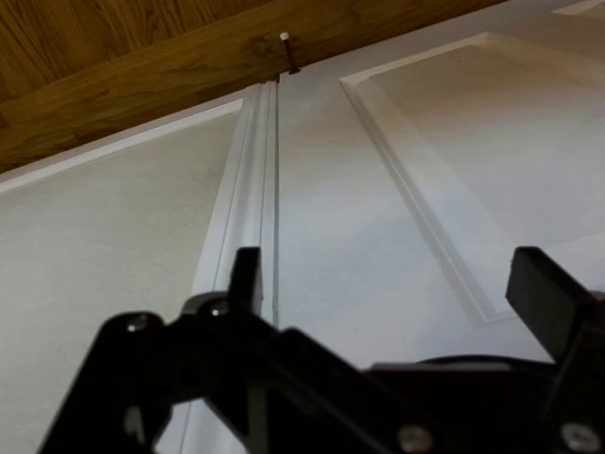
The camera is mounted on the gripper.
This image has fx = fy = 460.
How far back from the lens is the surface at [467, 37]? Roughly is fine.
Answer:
roughly 78 cm
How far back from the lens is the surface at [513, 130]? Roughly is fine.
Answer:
roughly 44 cm
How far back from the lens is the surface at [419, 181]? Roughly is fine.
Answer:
roughly 41 cm
